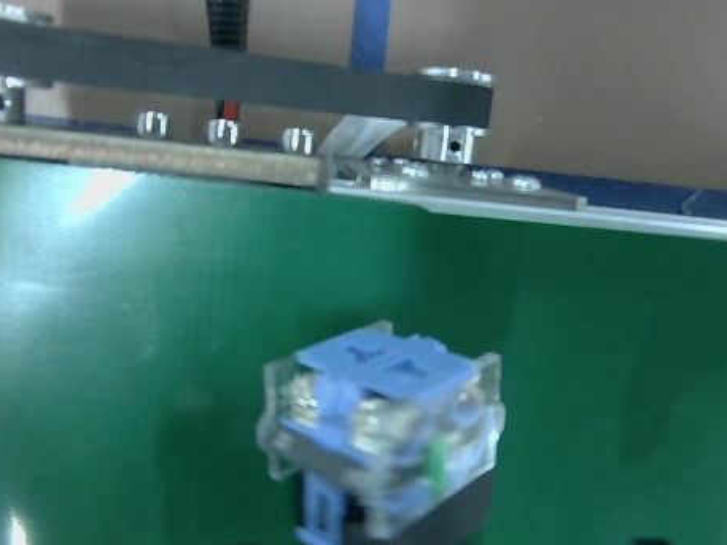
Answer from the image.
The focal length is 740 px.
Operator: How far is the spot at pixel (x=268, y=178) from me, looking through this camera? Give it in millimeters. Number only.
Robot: 148
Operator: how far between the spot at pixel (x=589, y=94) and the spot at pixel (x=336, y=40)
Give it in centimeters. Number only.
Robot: 7.8
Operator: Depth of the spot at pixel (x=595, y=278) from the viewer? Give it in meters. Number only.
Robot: 0.160
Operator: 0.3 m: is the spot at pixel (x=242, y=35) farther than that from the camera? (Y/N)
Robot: N
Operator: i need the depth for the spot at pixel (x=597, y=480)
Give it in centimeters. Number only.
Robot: 17.2
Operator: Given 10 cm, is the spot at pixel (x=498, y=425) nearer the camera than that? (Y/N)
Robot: N
